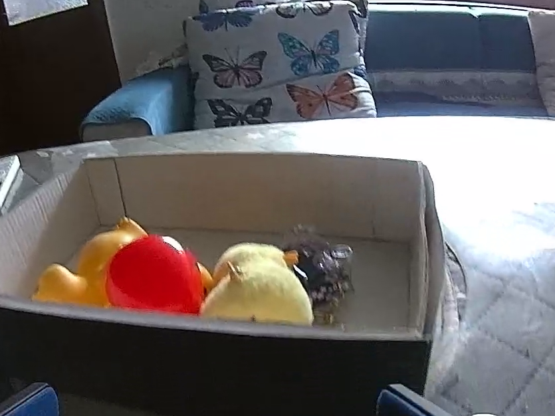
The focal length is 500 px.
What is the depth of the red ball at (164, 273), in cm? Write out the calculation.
True size ~ 5.1 cm
Edges: (107, 268), (201, 277)
Size in pixels = sqrt((201 - 107)**2 + (277 - 268)**2) = 94 px
Distance = focal length * true size / size in pixels = 500 * 5.1 / 94 = 27.1 cm
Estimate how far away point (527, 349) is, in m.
0.25
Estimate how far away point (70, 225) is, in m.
0.40
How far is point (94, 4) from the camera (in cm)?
188.6
